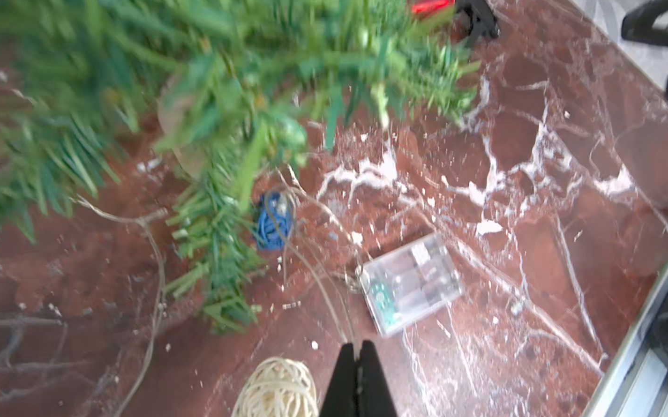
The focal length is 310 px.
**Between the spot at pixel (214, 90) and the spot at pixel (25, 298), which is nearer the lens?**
the spot at pixel (214, 90)

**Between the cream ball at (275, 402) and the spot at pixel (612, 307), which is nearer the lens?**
the cream ball at (275, 402)

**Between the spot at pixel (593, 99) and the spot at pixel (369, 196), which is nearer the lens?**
the spot at pixel (369, 196)

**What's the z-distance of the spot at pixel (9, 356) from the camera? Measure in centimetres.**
21.0 cm

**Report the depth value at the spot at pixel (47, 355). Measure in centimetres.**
21.3 cm

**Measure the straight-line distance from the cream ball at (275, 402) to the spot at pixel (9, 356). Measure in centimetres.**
16.2 cm

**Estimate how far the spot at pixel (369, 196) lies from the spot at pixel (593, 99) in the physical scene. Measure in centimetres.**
35.5 cm

